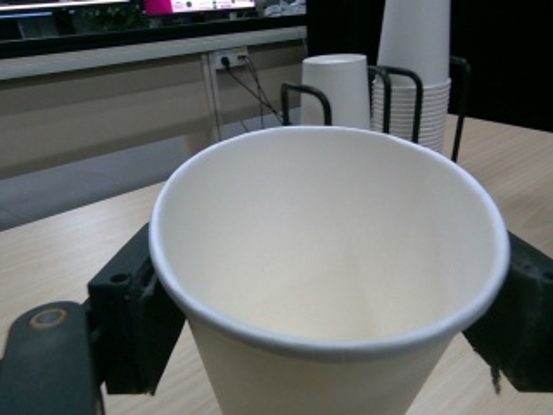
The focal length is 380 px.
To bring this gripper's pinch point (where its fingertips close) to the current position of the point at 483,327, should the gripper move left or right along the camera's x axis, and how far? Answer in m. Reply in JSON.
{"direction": "right", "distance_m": 0.030}

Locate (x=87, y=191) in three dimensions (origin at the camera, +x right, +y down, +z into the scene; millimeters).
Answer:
(-980, -85, 1965)

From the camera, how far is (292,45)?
1.759m

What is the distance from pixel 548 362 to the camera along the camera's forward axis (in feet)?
0.218

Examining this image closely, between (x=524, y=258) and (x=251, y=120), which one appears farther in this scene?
(x=251, y=120)

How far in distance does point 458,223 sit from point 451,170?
13mm

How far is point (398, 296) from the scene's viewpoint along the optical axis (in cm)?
9.7

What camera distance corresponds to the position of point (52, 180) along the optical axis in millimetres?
2134

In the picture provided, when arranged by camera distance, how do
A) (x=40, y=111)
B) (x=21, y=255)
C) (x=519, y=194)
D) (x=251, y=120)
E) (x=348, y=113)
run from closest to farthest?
1. (x=348, y=113)
2. (x=21, y=255)
3. (x=519, y=194)
4. (x=40, y=111)
5. (x=251, y=120)

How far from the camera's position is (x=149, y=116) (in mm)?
1579

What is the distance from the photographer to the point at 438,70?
34.2cm

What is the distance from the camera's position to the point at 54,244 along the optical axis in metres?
0.360

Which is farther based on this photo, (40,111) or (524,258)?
(40,111)

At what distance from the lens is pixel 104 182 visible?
6.718 ft

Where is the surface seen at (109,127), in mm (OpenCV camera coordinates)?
(-665, -321, 1513)

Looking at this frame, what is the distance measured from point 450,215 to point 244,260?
5.2 cm

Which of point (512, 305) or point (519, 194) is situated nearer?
point (512, 305)

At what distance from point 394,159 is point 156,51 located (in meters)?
1.562

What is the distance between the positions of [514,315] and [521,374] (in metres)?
0.011

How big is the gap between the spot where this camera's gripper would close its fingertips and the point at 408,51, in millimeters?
292

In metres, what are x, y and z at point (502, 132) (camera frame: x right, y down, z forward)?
(0.335, -0.112, 0.544)

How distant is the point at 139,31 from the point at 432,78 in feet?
3.189

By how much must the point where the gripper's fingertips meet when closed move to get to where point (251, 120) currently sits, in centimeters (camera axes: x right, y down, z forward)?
(-13.4, -43.5, 173.3)

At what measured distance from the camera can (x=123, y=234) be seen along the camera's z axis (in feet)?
1.202

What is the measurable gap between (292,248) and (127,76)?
1571 millimetres

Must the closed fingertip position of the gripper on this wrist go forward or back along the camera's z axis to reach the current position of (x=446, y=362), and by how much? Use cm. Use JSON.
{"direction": "forward", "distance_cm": 9.7}

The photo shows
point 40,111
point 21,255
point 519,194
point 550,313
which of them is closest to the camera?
point 550,313
